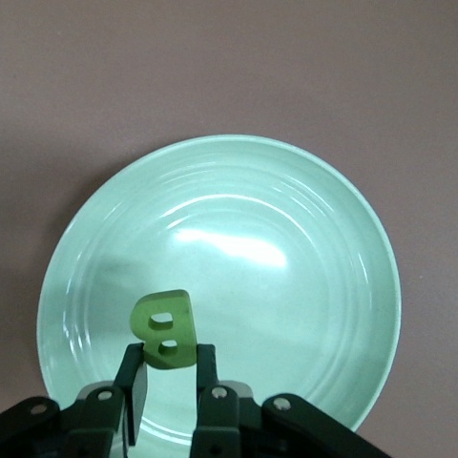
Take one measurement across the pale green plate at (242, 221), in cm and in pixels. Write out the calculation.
Actual size ≈ 18.8 cm
Edges: (49, 263), (398, 289)
Size in pixels = sqrt((398 - 49)^2 + (289 - 263)^2) = 350 px
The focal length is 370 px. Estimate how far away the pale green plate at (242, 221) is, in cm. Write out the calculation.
Depth = focal length * actual size / size in pixels = 370 * 18.8 / 350 = 19.9 cm
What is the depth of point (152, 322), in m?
0.145
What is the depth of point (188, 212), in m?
0.202
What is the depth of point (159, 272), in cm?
20.3
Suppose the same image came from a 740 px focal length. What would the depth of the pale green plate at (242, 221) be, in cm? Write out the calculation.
Depth = focal length * actual size / size in pixels = 740 * 18.8 / 350 = 39.7 cm
